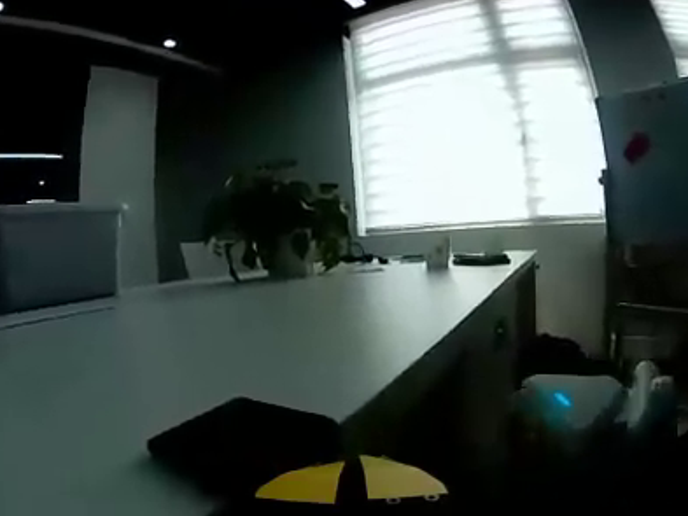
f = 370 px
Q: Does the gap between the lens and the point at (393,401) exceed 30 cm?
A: no
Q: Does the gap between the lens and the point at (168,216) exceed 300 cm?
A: yes
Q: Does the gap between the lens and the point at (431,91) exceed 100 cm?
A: yes
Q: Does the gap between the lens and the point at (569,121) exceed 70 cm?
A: yes
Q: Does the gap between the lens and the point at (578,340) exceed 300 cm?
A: no
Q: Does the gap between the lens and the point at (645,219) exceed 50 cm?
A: yes
